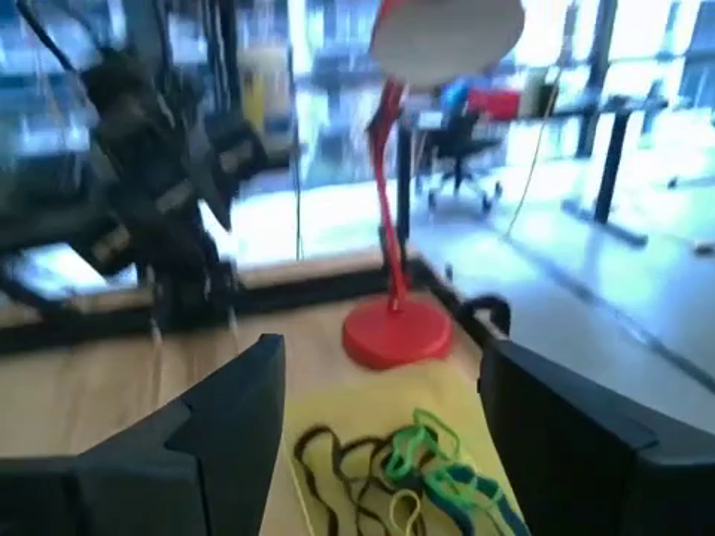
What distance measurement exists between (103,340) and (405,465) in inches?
18.57

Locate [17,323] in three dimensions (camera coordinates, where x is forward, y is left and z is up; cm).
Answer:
(67.8, 49.2, -8.1)

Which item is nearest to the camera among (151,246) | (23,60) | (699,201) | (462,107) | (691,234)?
(151,246)

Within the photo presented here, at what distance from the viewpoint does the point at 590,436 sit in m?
0.066

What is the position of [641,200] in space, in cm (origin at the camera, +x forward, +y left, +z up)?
(361.6, -209.3, 50.0)

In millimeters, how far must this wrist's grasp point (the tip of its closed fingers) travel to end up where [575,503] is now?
48

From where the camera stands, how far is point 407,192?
105.55 inches

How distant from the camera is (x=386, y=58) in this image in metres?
0.414

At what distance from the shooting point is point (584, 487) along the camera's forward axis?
0.225ft

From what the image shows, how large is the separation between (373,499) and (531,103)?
2.507 m

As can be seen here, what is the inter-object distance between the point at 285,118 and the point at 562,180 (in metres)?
3.310

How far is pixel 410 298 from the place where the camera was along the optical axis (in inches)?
29.15

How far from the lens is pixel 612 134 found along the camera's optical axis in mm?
3078

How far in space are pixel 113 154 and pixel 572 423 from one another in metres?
0.450

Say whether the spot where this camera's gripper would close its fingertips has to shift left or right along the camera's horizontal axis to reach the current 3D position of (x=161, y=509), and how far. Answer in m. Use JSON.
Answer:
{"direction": "left", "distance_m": 0.027}

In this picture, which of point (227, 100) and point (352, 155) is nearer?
point (227, 100)

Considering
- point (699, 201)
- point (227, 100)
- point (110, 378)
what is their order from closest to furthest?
point (110, 378), point (227, 100), point (699, 201)

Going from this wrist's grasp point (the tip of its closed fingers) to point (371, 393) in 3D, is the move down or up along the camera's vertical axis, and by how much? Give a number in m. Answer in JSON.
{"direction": "down", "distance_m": 0.115}

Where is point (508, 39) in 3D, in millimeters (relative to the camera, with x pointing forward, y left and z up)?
(429, -133, 201)

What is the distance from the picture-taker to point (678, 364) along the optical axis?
199.0 cm

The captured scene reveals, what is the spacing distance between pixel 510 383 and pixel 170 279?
0.673 metres

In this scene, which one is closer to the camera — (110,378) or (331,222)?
(110,378)

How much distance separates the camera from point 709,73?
4.222 metres

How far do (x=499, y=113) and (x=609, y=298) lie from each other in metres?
1.086

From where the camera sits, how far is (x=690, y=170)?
4120 millimetres

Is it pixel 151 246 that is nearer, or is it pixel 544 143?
pixel 151 246

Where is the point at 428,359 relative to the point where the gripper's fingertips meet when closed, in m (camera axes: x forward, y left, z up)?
(0.489, -0.079, -0.093)
